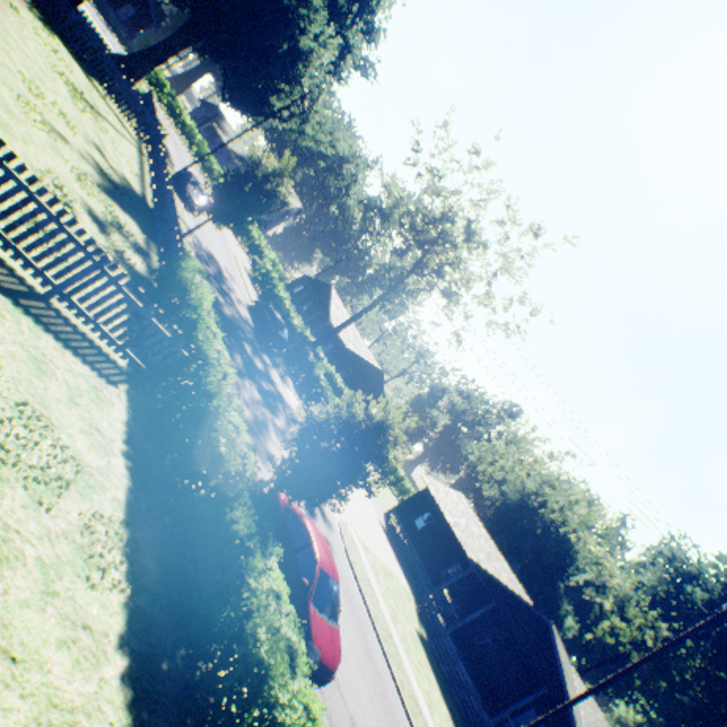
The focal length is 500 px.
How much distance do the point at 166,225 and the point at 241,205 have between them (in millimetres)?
4868

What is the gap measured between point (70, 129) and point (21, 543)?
18.7m

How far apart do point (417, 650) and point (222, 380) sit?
19.3 metres

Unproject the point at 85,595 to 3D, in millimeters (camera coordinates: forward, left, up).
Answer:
(7092, 3957, -3309)

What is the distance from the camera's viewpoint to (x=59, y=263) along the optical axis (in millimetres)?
10523

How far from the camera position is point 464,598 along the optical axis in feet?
118

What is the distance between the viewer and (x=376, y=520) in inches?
1464

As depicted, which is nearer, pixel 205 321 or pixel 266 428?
pixel 205 321

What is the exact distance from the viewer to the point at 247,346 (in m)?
28.4

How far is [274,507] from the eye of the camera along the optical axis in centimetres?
1391

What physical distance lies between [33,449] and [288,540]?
699 cm

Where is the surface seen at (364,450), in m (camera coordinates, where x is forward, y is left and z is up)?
(13.03, -0.01, -2.28)

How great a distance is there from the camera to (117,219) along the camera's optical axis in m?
18.8

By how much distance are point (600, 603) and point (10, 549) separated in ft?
273

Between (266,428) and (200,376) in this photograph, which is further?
(266,428)

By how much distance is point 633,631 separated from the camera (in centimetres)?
5317

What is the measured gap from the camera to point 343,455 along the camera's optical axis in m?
13.7

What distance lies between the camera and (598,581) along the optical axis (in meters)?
71.1

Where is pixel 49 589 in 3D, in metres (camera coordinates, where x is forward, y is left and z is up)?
(6.58, 4.15, -2.99)

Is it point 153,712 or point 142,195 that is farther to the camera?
point 142,195

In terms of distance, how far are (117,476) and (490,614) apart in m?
32.4

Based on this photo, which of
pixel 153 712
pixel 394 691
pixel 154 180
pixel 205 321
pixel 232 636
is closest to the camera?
pixel 153 712

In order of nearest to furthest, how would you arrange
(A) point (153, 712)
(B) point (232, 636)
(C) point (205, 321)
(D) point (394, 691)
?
(A) point (153, 712) < (B) point (232, 636) < (C) point (205, 321) < (D) point (394, 691)
